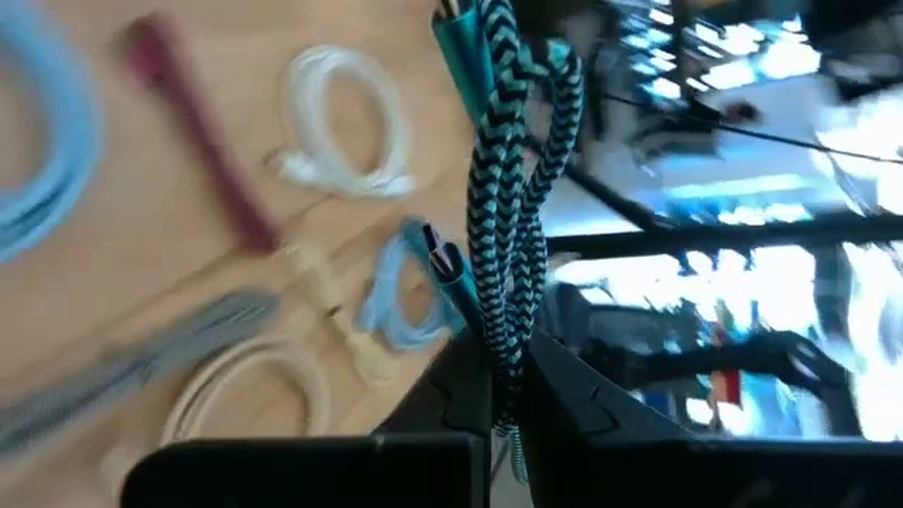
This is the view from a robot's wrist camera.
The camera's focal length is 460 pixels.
the light blue coil at (35,205) forward separation from the jaw tips along the gripper's pointing direction (centimeters) = 12.5
the light blue coil at (35,205) lateral side relative to the gripper = left
tool-frame up/down offset to the light blue coil at (35,205) (centimeters; use signs: + is up) = 0.3
